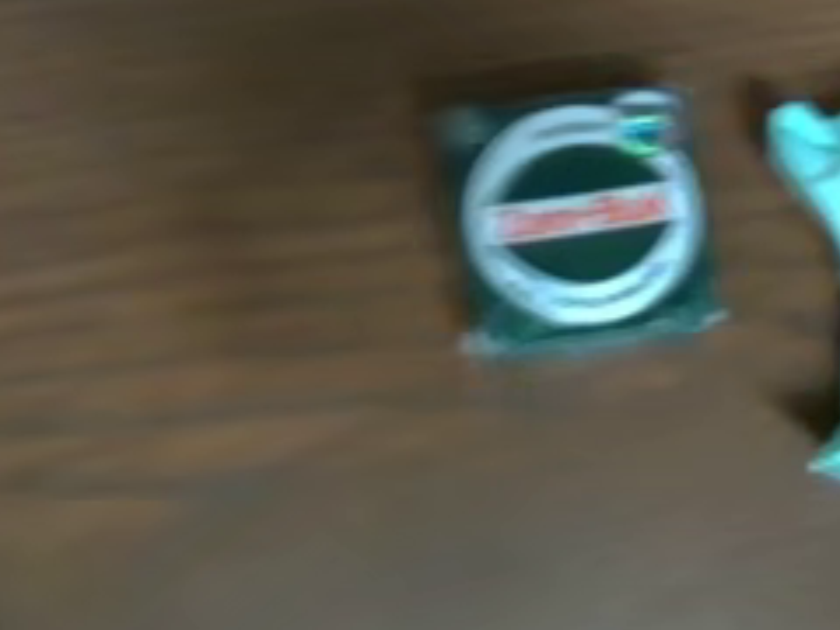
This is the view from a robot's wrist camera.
In camera coordinates, the dark green ointment box at <575, 197> has a depth of 286 mm.
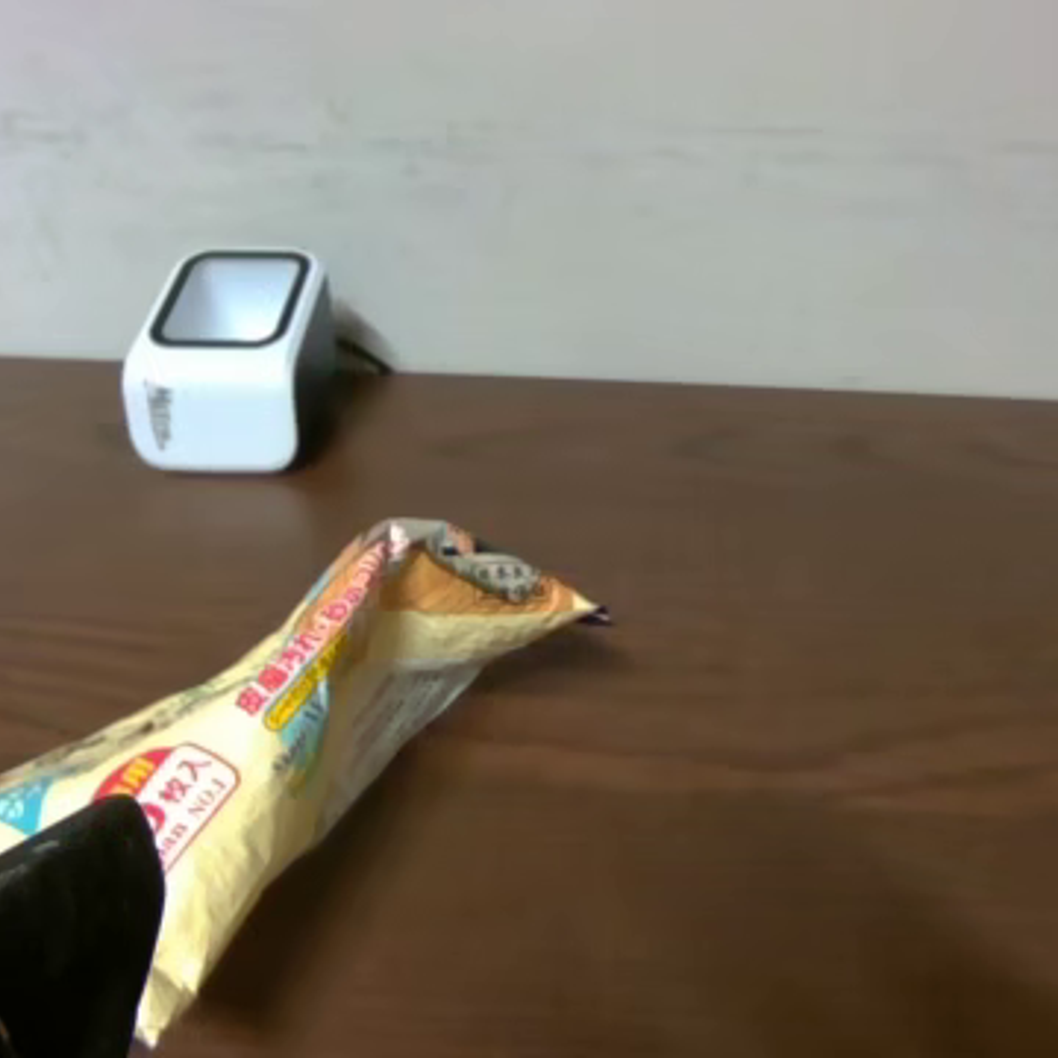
In camera coordinates, the white barcode scanner at <233, 348> has a depth of 477 mm.
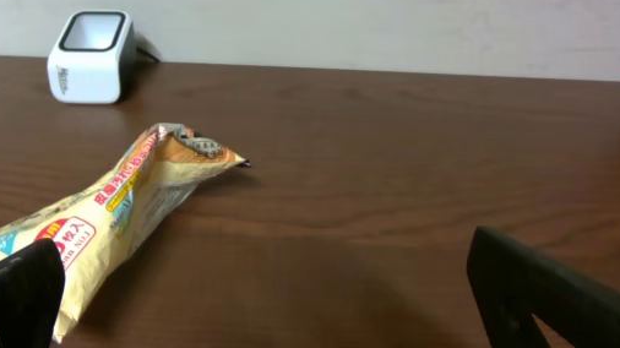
In camera coordinates, the yellow snack bag at <98, 223> has a depth of 234 mm.
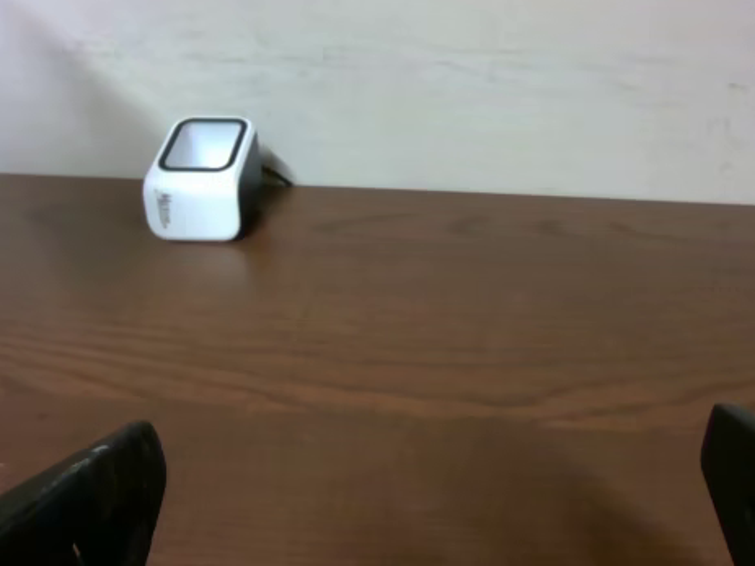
In camera coordinates, the white barcode scanner at <204, 173> has a depth of 474 mm.
